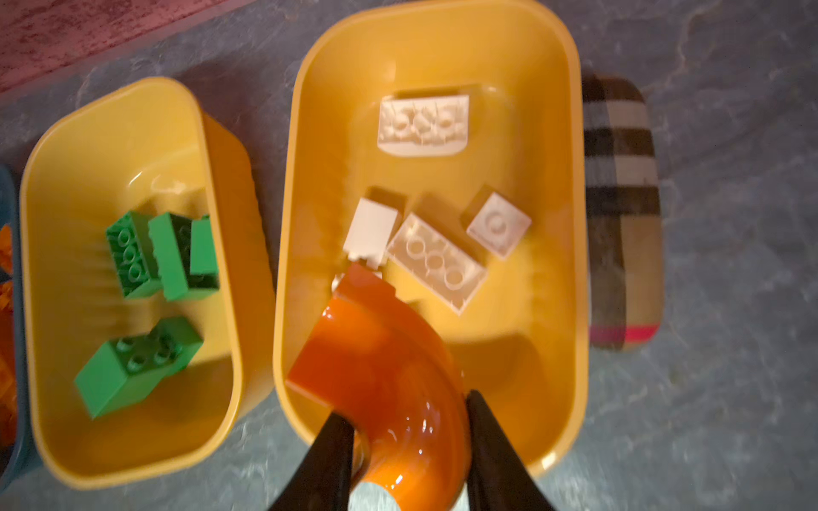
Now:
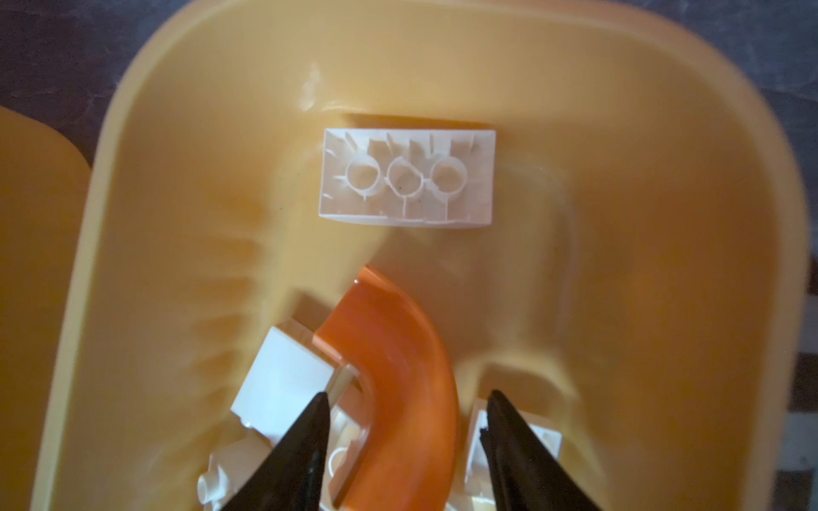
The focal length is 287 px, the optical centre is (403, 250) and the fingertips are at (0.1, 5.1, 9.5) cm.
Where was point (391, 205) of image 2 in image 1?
[416, 138]
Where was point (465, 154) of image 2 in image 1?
[453, 110]
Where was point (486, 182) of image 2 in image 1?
[464, 124]
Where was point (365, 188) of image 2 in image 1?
[401, 132]
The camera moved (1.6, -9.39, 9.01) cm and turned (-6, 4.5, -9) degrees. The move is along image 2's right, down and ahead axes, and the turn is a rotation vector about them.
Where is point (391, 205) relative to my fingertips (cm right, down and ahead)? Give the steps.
Match in image 1: (416, 138)
Lens distortion: small, but non-square pixels can throw off triangulation
Estimated depth ~ 11.2 cm
Right of the camera = (x - centre x) * depth / focal length = (391 - 403) * 11.2 / 287 = -0.5 cm
Down from the camera = (y - centre y) * depth / focal length = (205 - 250) * 11.2 / 287 = -1.8 cm
Offset = (right, down, depth) - fingertips = (-0.5, -1.8, 11.2) - (0.1, 5.1, 9.5) = (-0.6, -6.9, 1.7) cm
Is that point where the fingertips would close? no
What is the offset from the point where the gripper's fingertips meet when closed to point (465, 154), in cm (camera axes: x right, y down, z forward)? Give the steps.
Match in image 1: (453, 110)
Lens distortion: small, but non-square pixels can throw off triangulation
Estimated depth ~ 10.9 cm
Right of the camera ~ 2.3 cm
Down from the camera ~ -3.4 cm
Offset = (right, down, depth) - fingertips = (2.3, -3.4, 10.9) - (0.1, 5.1, 9.5) = (2.2, -8.5, 1.4) cm
Is that point where the fingertips would close? no
